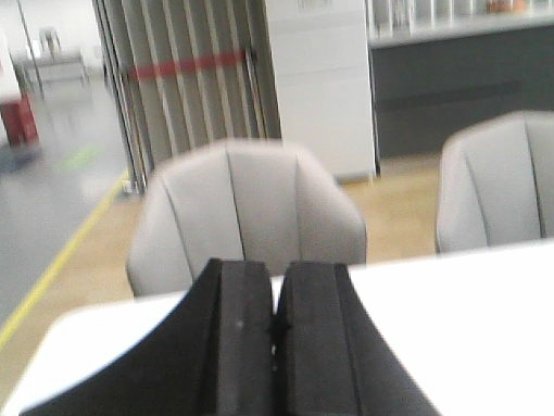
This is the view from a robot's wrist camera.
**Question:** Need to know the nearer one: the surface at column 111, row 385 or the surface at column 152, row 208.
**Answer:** the surface at column 111, row 385

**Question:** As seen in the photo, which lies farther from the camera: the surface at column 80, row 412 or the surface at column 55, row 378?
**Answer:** the surface at column 55, row 378

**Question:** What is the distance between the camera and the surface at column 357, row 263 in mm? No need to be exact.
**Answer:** 1104 millimeters

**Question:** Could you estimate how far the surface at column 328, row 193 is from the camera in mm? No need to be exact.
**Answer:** 1129 millimeters

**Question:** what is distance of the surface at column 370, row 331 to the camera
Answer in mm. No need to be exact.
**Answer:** 92 millimeters

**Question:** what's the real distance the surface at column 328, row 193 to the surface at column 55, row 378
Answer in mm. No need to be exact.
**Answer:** 616 millimeters

